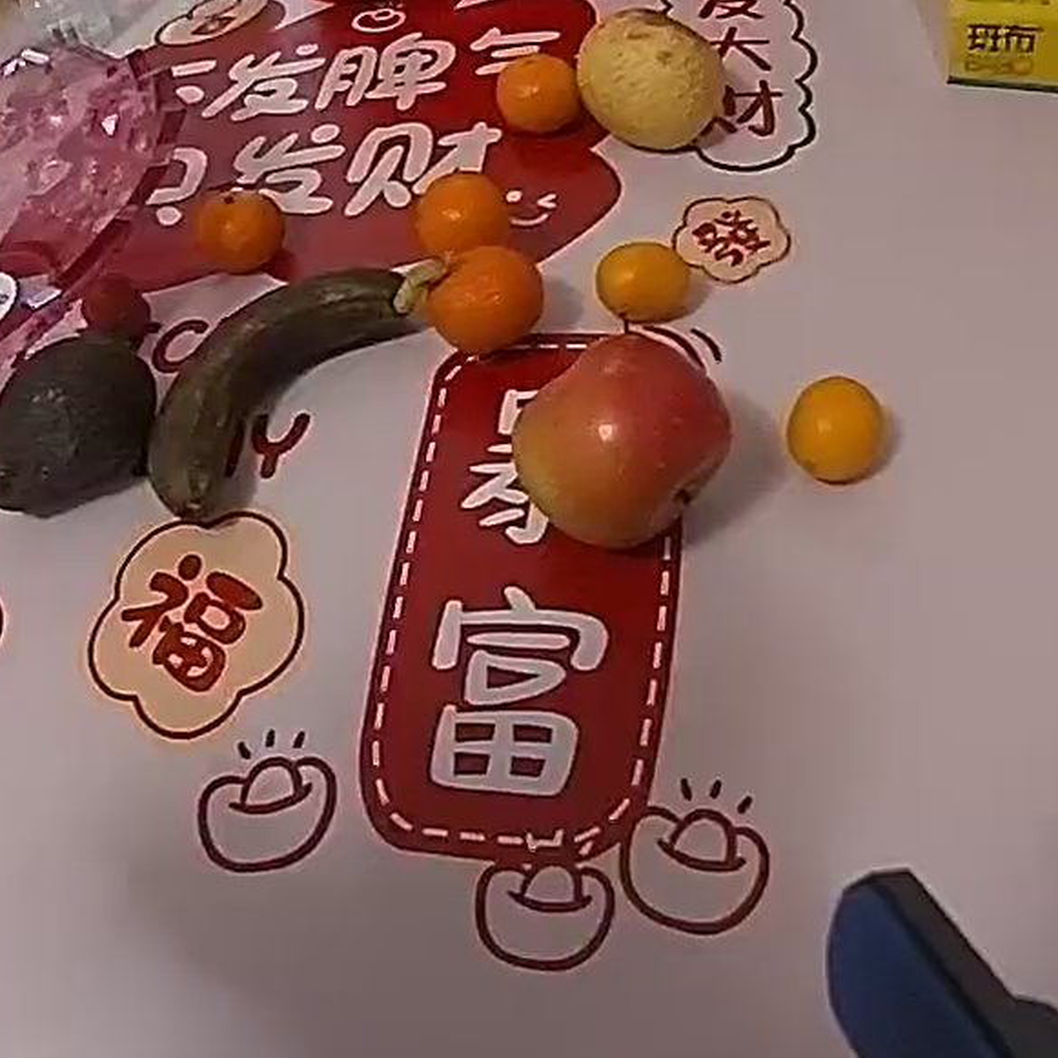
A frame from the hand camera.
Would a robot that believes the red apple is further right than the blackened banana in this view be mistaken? no
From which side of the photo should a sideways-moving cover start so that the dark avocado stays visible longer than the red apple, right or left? right
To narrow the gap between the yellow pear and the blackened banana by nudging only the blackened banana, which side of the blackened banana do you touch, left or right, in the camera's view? left
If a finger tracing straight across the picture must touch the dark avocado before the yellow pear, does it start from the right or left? left
